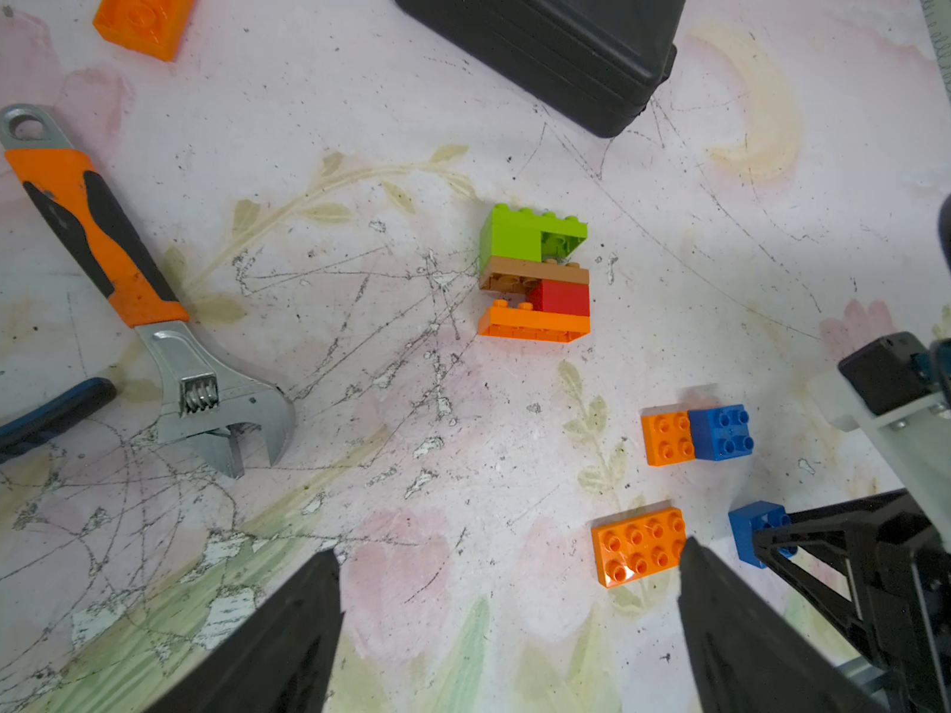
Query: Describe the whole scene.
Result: A worn, pale surface with a faded floral pattern holds an orange and black adjustable wrench on the left and a black case at the top. Toy bricks in green, tan, red, orange and blue are spread around the middle, right and top left. A robot arm on the right has a black gripper at a blue brick, and two blurry dark fingers show at the bottom edge.
Query: how much further does the gripper need to advance to be level with the long orange brick located at (638, 547)
Don't use digits.
Result: Eleven centimetres
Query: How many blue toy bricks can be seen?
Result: Two blue toy bricks can be seen.
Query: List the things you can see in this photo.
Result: There is an adjustable wrench, a dark tool handle, a black case, several colourful toy bricks and parts of robot grippers on a worn, flower-patterned surface.
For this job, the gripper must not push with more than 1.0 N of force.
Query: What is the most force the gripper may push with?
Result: The gripper may push with at most 1.0 N of force.
Query: Does the end effector need a leftward or rightward shift to align with the long orange brick located at (638, 547)?
Result: Right
